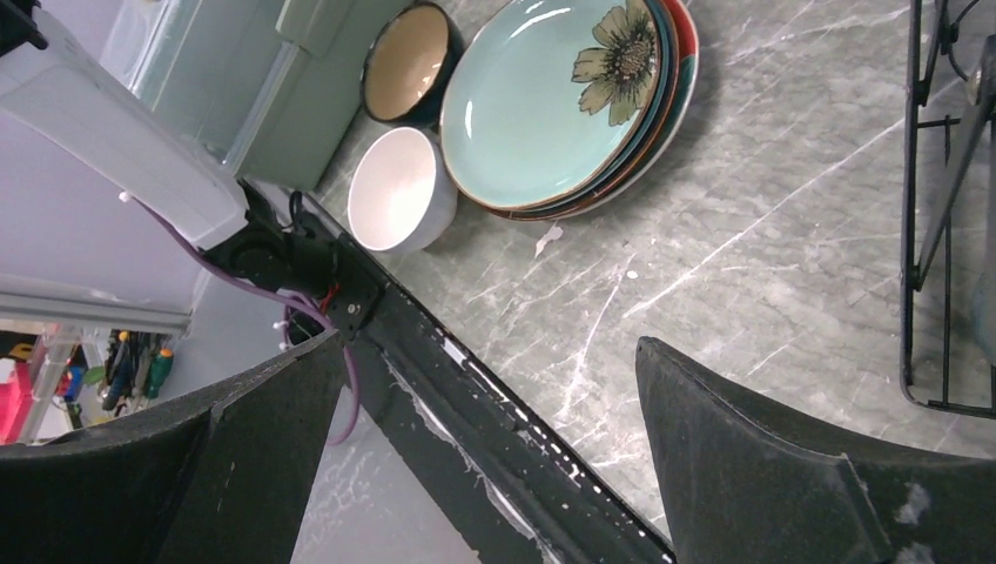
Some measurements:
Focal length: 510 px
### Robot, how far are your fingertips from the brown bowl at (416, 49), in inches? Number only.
17

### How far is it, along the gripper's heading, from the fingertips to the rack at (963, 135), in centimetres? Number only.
16

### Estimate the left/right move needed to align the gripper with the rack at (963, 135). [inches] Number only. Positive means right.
10

